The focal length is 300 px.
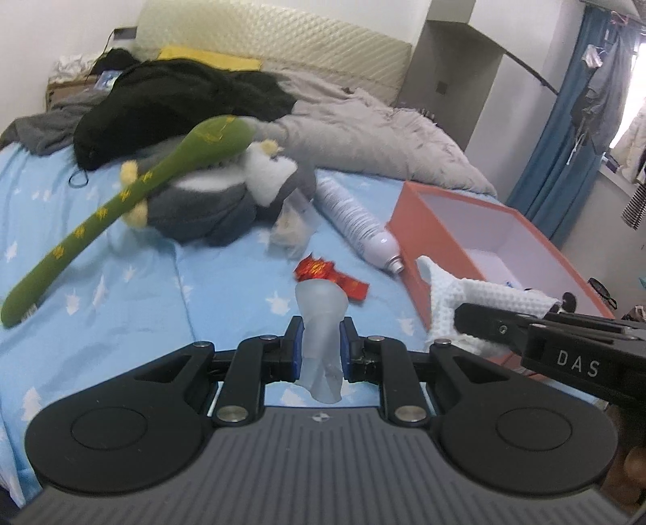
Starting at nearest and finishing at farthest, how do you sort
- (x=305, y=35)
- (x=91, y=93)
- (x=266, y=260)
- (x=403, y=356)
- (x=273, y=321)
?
1. (x=403, y=356)
2. (x=273, y=321)
3. (x=266, y=260)
4. (x=91, y=93)
5. (x=305, y=35)

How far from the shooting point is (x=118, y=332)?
0.254 m

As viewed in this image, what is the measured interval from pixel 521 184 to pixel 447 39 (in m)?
1.292

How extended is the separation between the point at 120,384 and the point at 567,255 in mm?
2631

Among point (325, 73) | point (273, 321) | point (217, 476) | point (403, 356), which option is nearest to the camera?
point (217, 476)

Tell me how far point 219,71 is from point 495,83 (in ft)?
5.754

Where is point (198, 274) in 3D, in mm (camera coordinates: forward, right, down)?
(354, -154, 26)

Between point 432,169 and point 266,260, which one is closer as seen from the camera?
point 266,260

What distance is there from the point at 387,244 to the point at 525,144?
7.229 feet

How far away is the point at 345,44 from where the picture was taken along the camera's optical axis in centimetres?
158.6

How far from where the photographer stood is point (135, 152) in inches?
20.95

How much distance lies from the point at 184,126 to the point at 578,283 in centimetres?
82.4

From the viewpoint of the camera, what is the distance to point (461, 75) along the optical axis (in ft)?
5.740

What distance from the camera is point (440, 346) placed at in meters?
0.096

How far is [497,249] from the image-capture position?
60.9 cm

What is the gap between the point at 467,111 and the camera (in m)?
1.753

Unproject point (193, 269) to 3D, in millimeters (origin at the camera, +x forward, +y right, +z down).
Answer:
(358, -163, 20)

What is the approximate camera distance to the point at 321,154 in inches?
26.80

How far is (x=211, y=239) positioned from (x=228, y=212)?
44 millimetres

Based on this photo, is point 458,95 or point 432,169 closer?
point 432,169

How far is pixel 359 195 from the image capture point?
2.124 ft

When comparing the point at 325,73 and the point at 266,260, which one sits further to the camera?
the point at 325,73

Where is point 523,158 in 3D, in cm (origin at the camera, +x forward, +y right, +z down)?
(194.6, 160.3, -75.6)
